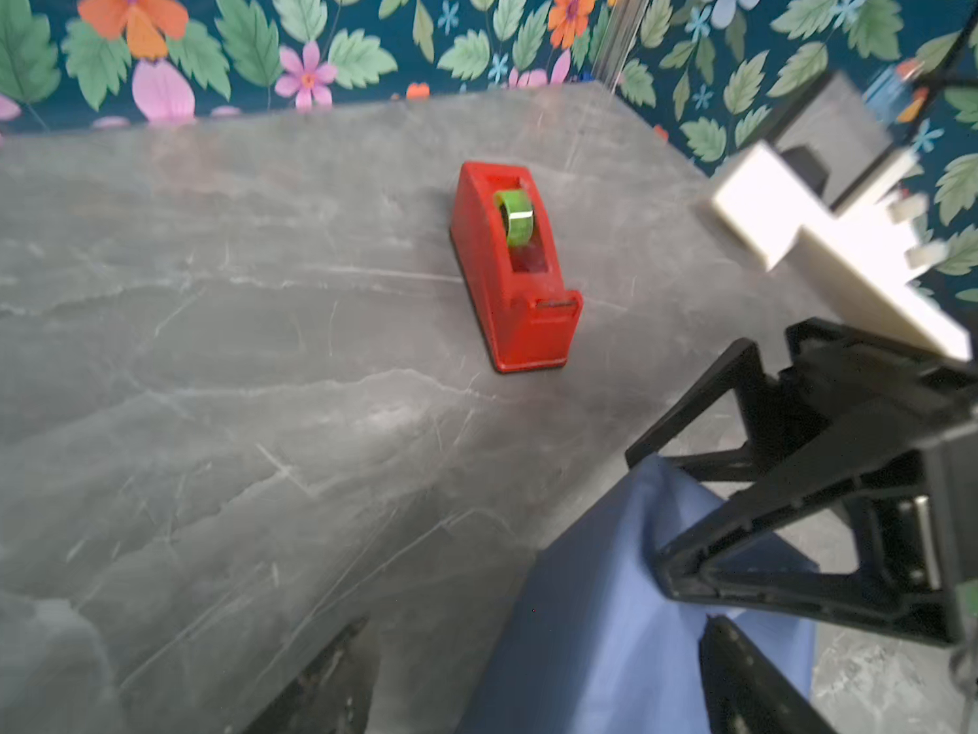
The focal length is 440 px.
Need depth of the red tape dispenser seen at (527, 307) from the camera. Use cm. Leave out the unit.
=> 29.1
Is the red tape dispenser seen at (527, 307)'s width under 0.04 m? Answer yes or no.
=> no
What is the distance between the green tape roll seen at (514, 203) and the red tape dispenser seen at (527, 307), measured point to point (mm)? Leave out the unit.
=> 85
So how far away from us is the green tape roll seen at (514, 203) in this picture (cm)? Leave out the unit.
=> 32.5
